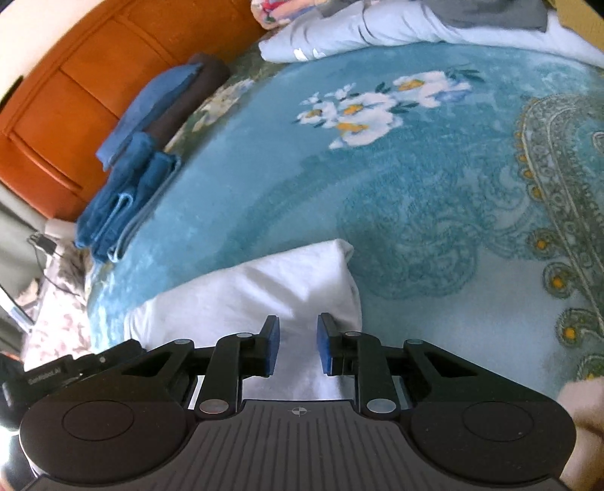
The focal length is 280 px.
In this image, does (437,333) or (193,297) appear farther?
(193,297)

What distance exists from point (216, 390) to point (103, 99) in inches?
40.99

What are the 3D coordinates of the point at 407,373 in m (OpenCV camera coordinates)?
(0.034, 0.037, 0.080)

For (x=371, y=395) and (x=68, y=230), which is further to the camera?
(x=68, y=230)

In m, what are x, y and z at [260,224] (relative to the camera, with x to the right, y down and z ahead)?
(-0.037, -0.033, 0.269)

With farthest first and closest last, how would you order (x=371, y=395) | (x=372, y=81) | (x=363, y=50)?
1. (x=363, y=50)
2. (x=372, y=81)
3. (x=371, y=395)

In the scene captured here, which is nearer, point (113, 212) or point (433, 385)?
point (433, 385)

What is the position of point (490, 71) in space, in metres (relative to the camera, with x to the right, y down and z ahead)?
(0.205, -0.200, 0.199)

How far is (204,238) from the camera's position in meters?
0.32

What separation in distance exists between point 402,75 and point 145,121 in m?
0.69

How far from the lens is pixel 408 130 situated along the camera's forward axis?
22.4cm

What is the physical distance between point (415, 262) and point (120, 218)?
505 mm

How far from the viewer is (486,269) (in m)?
0.13

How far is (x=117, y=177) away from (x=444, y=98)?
544 mm

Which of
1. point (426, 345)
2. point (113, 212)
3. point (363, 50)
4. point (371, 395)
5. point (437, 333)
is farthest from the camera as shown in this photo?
point (113, 212)

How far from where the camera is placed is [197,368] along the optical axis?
8.3cm

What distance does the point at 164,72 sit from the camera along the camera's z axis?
685 millimetres

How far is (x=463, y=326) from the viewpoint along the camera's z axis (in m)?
0.13

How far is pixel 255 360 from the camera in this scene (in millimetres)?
90

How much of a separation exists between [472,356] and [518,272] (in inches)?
2.10

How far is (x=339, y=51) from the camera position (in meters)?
0.39

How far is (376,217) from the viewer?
19.6cm

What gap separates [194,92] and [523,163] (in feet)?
2.74
